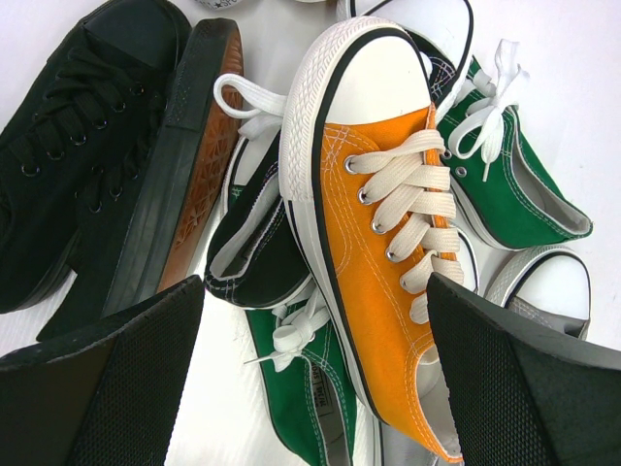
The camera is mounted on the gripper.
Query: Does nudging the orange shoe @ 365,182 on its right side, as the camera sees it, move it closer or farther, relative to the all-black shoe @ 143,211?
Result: closer
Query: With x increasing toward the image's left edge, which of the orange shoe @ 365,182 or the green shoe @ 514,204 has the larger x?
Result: the orange shoe
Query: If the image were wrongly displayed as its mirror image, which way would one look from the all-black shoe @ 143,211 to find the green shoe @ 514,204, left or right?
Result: left
